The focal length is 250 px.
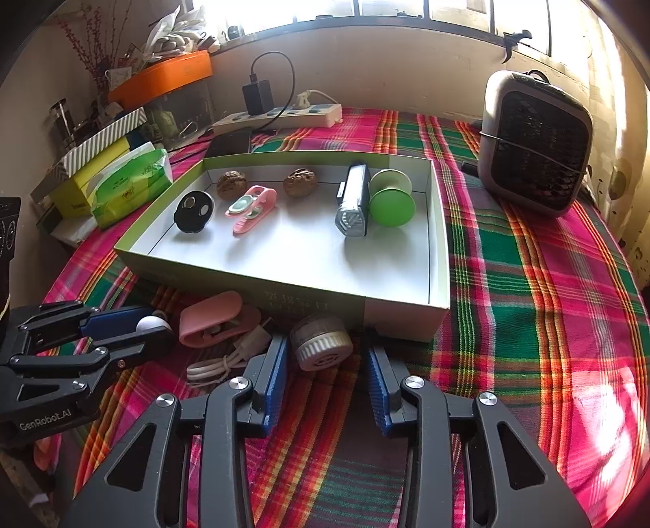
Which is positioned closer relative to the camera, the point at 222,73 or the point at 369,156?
the point at 369,156

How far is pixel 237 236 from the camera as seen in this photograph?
19.4 cm

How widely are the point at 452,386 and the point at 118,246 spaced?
256mm

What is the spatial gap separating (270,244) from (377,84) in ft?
1.492

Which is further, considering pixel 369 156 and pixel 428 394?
pixel 369 156

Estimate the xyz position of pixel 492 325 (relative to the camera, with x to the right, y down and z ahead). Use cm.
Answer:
(10.0, 3.1, 12.1)

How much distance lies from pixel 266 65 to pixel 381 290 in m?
0.581

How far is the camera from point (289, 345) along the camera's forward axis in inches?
4.55

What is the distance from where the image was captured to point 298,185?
0.200 meters

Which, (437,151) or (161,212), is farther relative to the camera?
(437,151)

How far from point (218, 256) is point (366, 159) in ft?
0.482

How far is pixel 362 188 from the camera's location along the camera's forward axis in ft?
0.564

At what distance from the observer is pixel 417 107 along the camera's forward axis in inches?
16.23

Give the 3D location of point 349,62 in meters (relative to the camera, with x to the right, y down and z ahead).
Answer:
(0.054, -0.435, 0.381)

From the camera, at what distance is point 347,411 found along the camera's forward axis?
106 mm

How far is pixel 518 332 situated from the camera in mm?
115

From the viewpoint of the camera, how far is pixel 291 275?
162mm

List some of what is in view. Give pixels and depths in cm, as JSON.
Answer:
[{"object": "ribbed plastic cap", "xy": [320, 343], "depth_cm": 10.4}]
